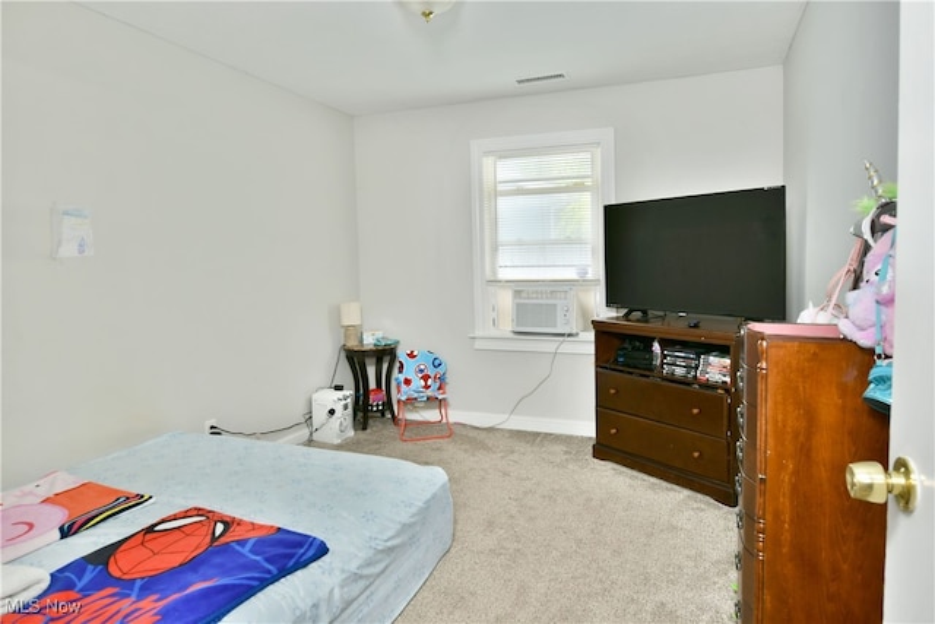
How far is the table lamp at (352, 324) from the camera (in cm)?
434.4
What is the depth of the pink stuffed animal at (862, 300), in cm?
107.6
